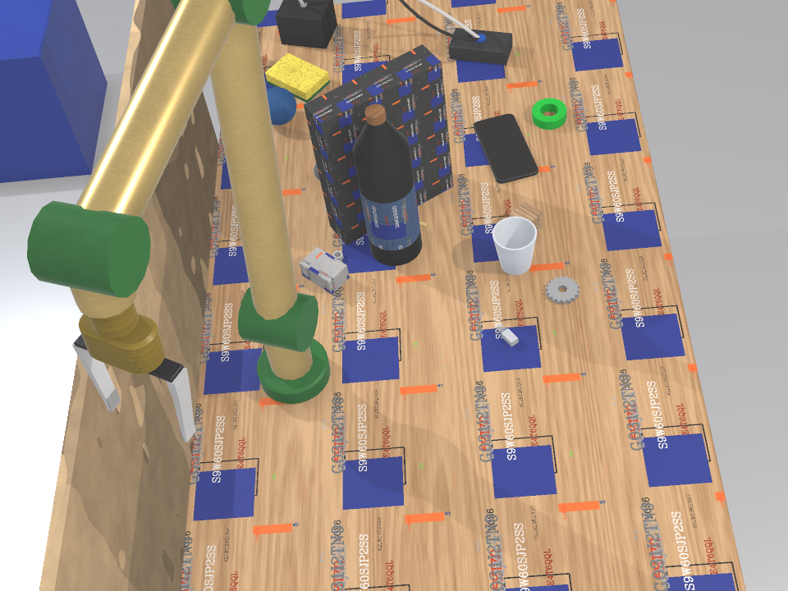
Measured point to point, the box near [324, 270] and the cup near [515, 244] are 0.32 m apart.
The camera sees the box near [324, 270] at a depth of 1.99 m.
The spot at [314, 38] is at a depth of 2.37 m.
